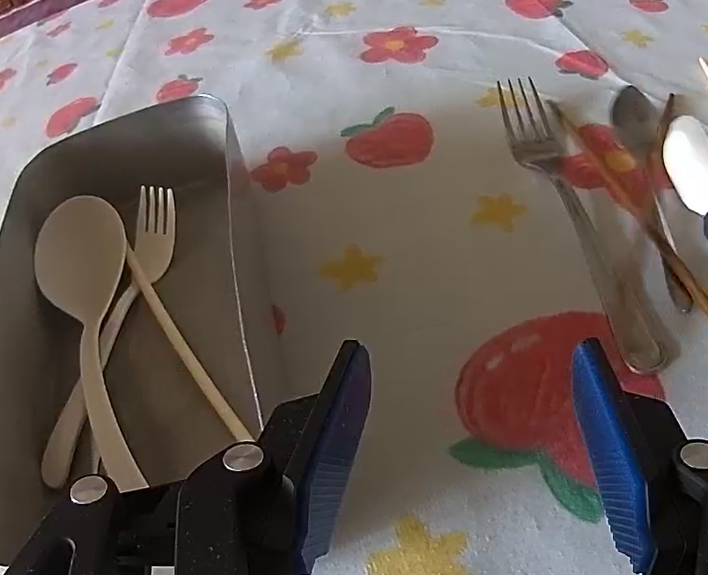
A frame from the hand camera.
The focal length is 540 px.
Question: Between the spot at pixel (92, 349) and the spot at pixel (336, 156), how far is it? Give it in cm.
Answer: ~16.0 centimeters

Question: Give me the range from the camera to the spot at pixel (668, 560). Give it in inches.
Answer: ~2.4 inches

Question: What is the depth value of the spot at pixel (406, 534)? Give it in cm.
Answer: ~16.9 centimeters

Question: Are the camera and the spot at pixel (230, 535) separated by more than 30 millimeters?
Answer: yes

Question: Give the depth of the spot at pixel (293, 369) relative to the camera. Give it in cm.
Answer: ~21.4 centimeters

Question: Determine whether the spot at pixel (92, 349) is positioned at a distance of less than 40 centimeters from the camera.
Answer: yes

